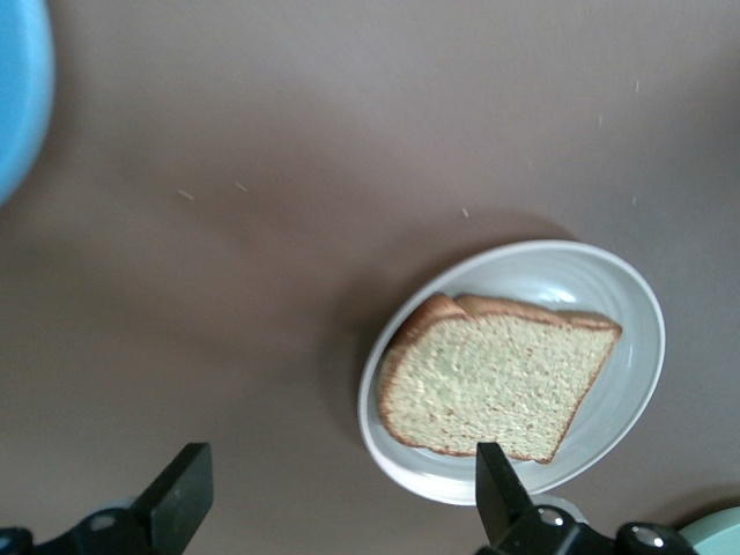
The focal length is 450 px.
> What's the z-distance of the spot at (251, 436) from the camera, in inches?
11.5
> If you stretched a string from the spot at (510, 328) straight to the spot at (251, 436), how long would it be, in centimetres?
17.8
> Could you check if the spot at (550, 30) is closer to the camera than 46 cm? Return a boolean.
true
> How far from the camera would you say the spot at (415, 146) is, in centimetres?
23.0
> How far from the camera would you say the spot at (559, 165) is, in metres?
0.247
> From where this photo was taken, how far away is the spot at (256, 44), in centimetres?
20.0
